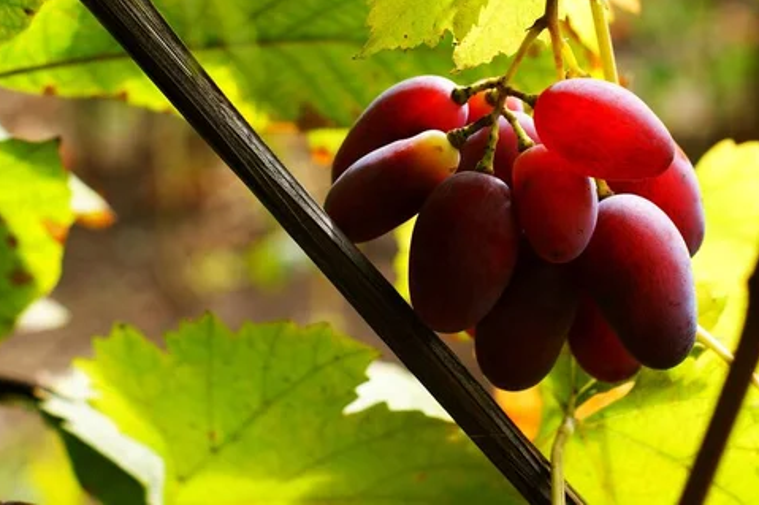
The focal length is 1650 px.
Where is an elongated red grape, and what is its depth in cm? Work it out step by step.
Position in the image: (642, 280)
Endpoints: (614, 197), (671, 366)
Span in pixels = √((671 − 614)² + (366 − 197)²) = 178 px
Actual span ≈ 3.0 cm
Distance from the camera = focal length × actual span / span in pixels = 1650 × 3.0 / 178 = 27.8 cm
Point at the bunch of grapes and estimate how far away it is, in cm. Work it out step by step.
Position in the image: (531, 222)
Endpoints: (354, 127), (696, 314)
Span in pixels = √((696 − 354)² + (314 − 127)²) = 390 px
Actual span ≈ 6.6 cm
Distance from the camera = focal length × actual span / span in pixels = 1650 × 6.6 / 390 = 27.9 cm
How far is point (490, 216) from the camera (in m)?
0.275
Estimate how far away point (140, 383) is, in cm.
35.7
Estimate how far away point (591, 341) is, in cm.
29.6
